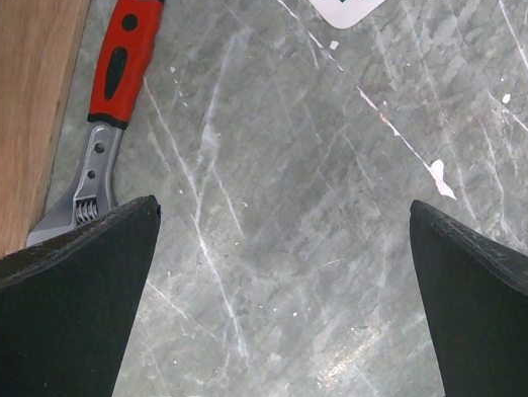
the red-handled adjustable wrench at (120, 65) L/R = left
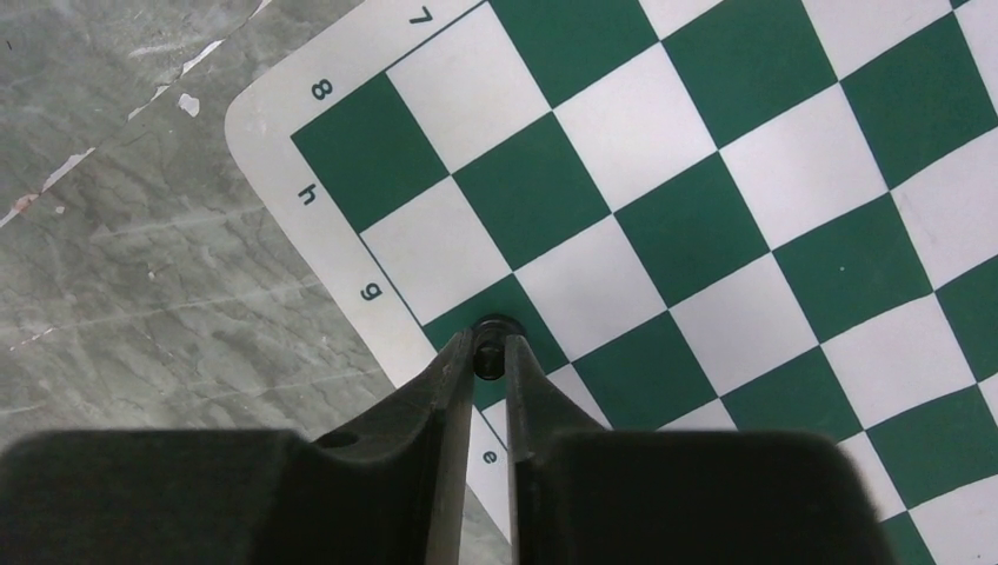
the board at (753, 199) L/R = right
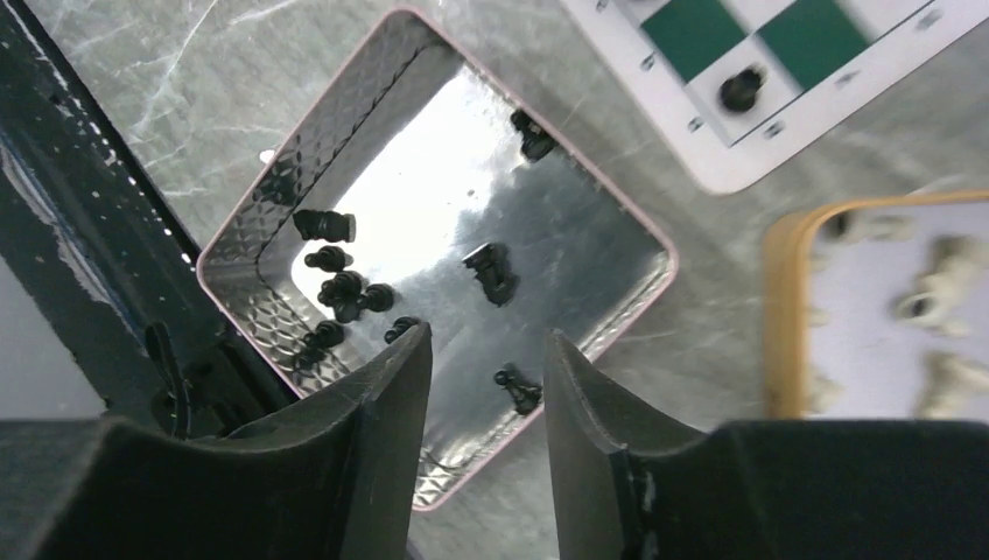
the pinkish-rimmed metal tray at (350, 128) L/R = left
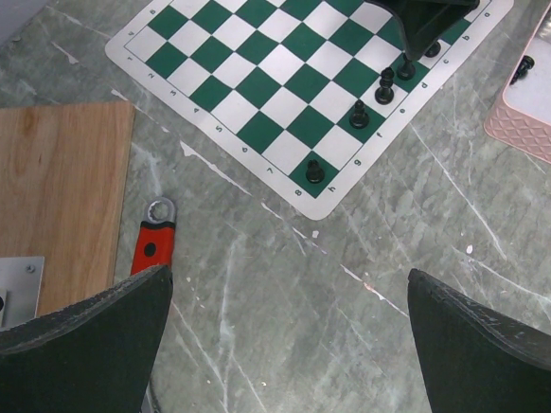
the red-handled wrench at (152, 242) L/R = left
